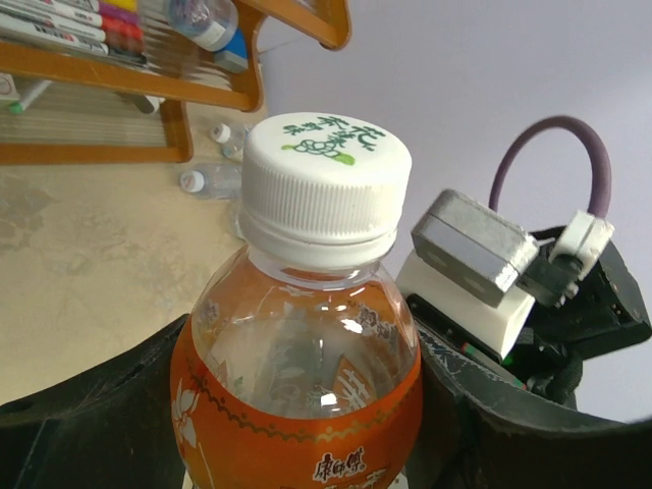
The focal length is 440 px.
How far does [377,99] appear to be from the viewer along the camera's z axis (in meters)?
0.84

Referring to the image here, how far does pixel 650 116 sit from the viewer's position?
0.67 m

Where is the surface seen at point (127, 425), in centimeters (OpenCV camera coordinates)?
(-3.8, 3.4, 8.2)

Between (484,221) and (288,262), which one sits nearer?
(288,262)

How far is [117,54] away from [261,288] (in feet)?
1.25

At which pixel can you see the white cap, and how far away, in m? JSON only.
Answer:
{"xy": [328, 168], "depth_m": 0.082}

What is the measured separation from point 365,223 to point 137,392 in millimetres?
56

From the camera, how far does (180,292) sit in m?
0.64

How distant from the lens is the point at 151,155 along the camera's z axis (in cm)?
59.7

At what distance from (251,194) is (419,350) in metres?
0.06

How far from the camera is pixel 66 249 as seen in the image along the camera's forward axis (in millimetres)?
495

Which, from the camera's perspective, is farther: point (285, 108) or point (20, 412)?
point (285, 108)

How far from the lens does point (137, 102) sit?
1.882ft

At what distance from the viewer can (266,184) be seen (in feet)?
0.28

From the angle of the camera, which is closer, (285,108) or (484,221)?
(484,221)

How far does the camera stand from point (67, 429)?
2.45 inches

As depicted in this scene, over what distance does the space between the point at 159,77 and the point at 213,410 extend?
427 millimetres

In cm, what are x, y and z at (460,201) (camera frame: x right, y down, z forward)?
(5.1, -1.6, 16.7)
